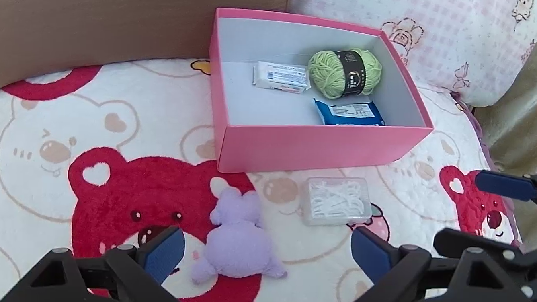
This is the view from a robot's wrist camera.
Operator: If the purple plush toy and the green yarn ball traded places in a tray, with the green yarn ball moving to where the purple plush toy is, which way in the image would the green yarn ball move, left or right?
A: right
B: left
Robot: B
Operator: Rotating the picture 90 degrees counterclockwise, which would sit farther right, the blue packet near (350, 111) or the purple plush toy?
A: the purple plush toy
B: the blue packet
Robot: A
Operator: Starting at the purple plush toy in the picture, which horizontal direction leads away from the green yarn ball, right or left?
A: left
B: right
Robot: A
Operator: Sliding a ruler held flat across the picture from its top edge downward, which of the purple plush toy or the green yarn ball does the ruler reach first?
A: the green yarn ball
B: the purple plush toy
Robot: A
